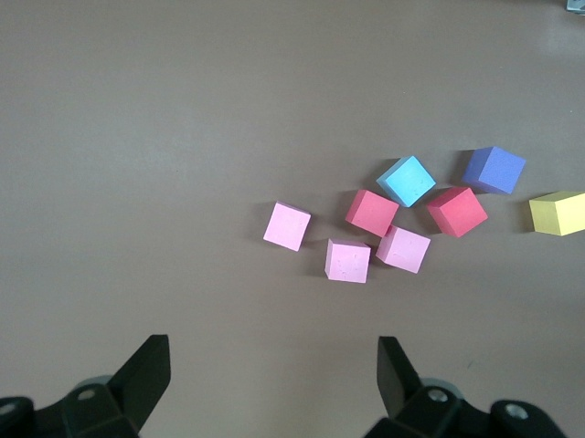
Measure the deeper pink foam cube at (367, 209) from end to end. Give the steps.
Actual size ≈ 7.3 cm
Opposite edges: (352, 203), (392, 221)
Apparent size = √((392 - 352)² + (221 - 203)²) = 44 px
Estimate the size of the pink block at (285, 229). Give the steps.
Actual size ≈ 6.4 cm
Opposite edges: (280, 244), (294, 207)
Apparent size = √((294 - 280)² + (244 - 207)²) = 40 px
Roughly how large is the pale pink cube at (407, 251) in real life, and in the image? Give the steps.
Actual size ≈ 7.3 cm
Opposite edges: (381, 241), (423, 257)
Apparent size = √((423 - 381)² + (257 - 241)²) = 45 px
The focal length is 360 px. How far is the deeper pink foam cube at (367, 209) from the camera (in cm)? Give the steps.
Depth = focal length · actual size / apparent size = 360 · 7.3 / 44 = 59.7 cm
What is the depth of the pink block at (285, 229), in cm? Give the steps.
Depth = focal length · actual size / apparent size = 360 · 6.4 / 40 = 57.6 cm
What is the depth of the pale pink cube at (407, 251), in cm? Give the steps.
Depth = focal length · actual size / apparent size = 360 · 7.3 / 45 = 58.4 cm
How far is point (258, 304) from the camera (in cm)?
64.8
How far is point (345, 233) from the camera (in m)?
0.640
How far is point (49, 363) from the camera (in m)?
0.648
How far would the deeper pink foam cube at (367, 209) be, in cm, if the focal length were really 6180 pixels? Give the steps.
Depth = focal length · actual size / apparent size = 6180 · 7.3 / 44 = 1025.3 cm
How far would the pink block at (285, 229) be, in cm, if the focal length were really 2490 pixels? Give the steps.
Depth = focal length · actual size / apparent size = 2490 · 6.4 / 40 = 398.4 cm
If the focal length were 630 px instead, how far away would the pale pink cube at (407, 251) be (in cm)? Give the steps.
Depth = focal length · actual size / apparent size = 630 · 7.3 / 45 = 102.2 cm
